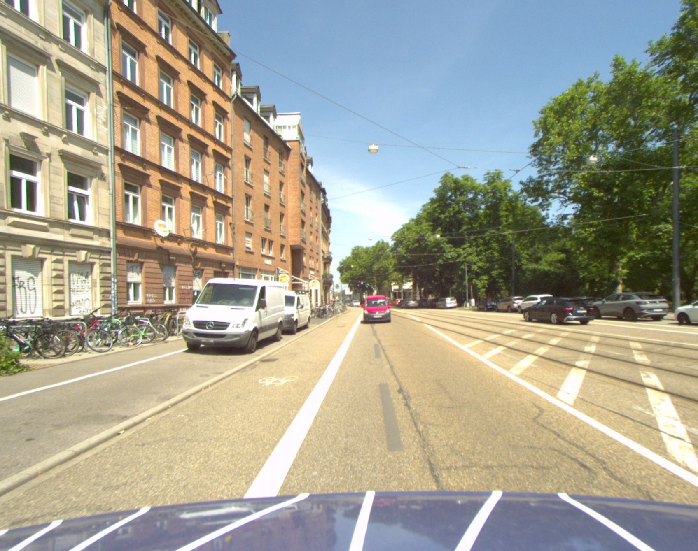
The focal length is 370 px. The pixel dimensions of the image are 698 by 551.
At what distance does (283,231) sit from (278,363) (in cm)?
2476

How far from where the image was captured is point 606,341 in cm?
1268

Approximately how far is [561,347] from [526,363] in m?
3.16

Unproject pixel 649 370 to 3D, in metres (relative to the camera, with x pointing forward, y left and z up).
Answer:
(7.67, -6.60, -2.09)

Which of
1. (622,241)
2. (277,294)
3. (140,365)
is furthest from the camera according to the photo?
(622,241)

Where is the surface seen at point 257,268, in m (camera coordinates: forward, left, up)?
(28.62, 6.74, 0.44)

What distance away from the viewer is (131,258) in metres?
18.0

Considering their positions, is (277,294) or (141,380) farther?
(277,294)

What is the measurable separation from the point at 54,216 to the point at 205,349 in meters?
9.37

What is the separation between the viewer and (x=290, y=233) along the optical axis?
3511cm

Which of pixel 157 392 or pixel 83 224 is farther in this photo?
pixel 83 224

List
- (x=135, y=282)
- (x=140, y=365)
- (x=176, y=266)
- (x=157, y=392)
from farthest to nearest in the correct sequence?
(x=176, y=266), (x=135, y=282), (x=140, y=365), (x=157, y=392)

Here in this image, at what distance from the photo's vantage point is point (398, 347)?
1306cm

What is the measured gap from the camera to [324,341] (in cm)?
1538

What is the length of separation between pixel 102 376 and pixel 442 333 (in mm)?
12876

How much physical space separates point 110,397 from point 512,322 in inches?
866

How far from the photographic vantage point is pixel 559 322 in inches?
715

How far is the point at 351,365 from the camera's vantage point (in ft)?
31.5

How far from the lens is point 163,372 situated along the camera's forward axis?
8978 millimetres

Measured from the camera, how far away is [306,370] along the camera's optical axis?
9.21m

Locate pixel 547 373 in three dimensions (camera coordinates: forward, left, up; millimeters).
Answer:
(7593, -4240, -2102)

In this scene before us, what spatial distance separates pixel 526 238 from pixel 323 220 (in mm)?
24835

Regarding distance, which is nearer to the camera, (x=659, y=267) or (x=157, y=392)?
(x=157, y=392)
